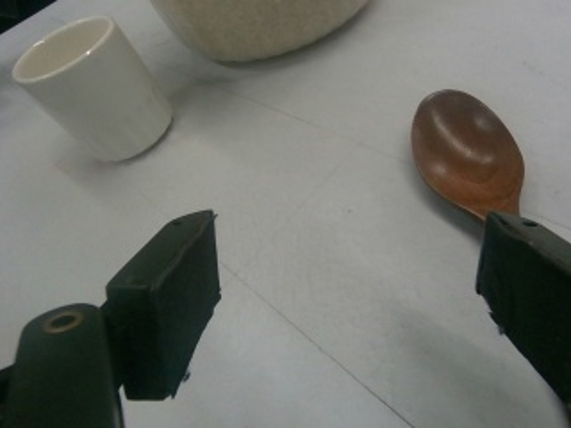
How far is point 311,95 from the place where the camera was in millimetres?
241

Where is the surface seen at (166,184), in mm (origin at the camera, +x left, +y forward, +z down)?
(70, 236, -18)

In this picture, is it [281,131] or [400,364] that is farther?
[281,131]

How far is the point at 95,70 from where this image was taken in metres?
0.215

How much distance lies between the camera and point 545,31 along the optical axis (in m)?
0.207

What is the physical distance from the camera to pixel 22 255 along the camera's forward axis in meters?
0.240

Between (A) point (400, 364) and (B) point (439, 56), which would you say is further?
(B) point (439, 56)

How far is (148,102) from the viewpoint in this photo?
24.7 cm

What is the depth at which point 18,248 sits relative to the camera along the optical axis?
24.5 centimetres

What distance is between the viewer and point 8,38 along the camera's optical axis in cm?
50.2

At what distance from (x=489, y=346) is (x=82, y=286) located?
0.192 metres

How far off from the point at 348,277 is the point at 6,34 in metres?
0.573

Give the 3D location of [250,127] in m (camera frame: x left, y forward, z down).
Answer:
(0.021, 0.242, -0.054)

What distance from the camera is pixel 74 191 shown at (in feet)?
0.862

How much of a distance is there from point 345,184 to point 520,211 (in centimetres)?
7.8

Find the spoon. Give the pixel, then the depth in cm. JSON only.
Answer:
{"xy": [470, 152], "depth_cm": 15.6}

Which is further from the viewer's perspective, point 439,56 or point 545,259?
point 439,56

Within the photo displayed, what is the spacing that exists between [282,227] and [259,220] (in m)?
0.014
